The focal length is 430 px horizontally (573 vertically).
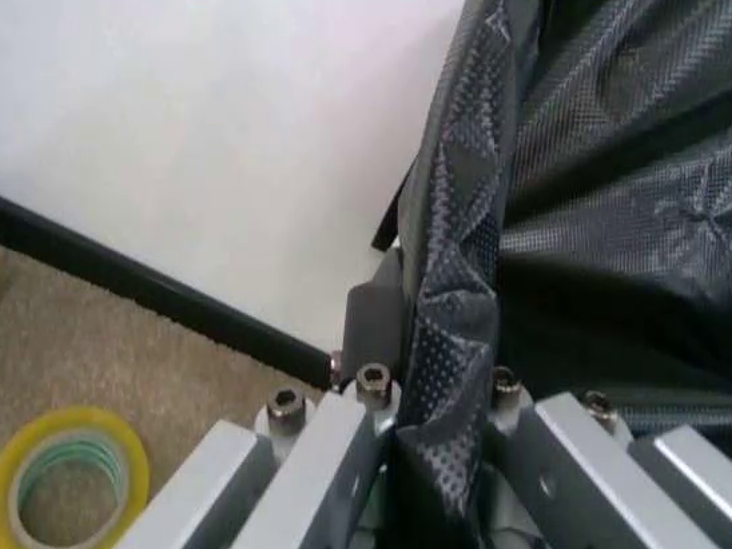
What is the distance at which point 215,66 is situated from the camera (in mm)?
388

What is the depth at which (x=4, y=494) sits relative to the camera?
14.02 inches

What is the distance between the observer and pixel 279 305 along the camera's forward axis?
1.783 feet

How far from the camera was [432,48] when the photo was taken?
377 mm

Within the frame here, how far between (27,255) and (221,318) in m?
0.219

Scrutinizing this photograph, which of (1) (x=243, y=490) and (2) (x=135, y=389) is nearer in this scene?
(1) (x=243, y=490)

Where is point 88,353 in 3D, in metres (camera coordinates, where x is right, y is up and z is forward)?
(-0.308, -0.066, 0.482)

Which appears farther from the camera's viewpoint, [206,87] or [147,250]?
[147,250]

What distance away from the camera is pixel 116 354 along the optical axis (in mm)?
496

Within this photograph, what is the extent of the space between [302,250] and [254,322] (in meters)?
0.113

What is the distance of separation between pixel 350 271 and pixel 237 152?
0.162 metres

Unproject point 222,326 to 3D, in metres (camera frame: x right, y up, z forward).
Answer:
(-0.183, -0.050, 0.554)

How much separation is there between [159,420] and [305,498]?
0.484 metres

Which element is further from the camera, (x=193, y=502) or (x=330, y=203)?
(x=330, y=203)

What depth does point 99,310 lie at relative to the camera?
0.510 metres

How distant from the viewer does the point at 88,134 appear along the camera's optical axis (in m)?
0.424

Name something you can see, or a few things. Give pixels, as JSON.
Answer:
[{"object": "garbage bag", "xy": [617, 152]}]

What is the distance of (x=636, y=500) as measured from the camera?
64 mm
